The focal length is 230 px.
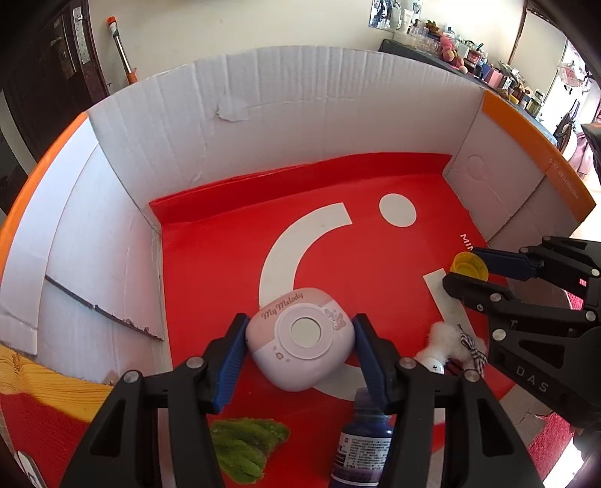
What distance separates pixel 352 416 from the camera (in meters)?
0.097

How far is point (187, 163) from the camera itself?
114 millimetres

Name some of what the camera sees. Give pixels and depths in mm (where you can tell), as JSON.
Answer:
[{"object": "cluttered shelf", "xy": [470, 56]}, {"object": "cap", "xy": [468, 267], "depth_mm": 131}, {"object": "white plush toy", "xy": [447, 345], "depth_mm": 102}, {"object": "green fuzzy tuft", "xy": [244, 447], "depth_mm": 70}, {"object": "dark blue bottle", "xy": [364, 443], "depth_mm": 70}]

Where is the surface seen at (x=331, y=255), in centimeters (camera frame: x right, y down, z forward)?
(1.9, -0.3, 14.2)

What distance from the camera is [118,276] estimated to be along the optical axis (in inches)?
3.38

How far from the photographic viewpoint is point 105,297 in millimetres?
71

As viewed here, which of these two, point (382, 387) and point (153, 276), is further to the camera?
point (153, 276)

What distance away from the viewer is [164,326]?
0.117m

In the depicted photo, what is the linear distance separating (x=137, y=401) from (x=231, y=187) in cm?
12.8

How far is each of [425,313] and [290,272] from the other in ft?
0.290

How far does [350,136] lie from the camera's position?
5.27 inches

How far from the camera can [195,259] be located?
0.445 feet

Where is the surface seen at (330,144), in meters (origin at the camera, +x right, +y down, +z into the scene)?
(0.019, -0.075, 0.136)

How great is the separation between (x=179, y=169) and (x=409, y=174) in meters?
0.177

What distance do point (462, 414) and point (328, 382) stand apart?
7.2 centimetres

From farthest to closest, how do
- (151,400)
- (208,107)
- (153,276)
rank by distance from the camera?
1. (153,276)
2. (208,107)
3. (151,400)

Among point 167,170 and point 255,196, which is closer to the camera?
point 167,170

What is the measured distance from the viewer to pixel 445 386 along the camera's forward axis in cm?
6.3
